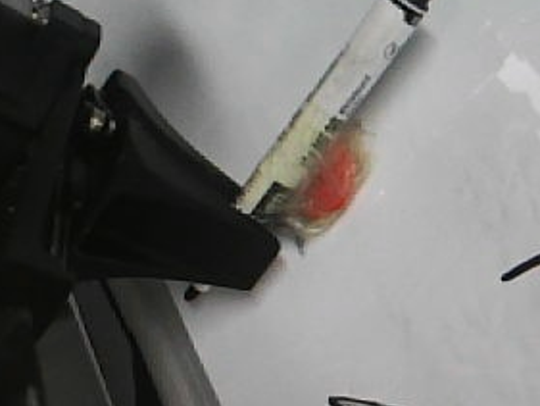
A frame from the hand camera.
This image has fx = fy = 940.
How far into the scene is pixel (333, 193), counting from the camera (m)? Around 0.314 m
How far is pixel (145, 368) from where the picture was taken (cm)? Around 36.7 cm
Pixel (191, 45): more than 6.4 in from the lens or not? Yes
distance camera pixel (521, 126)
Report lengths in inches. Around 11.1 in
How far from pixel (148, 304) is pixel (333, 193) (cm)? Around 9.6 cm
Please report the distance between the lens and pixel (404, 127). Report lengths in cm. Around 31.1 cm
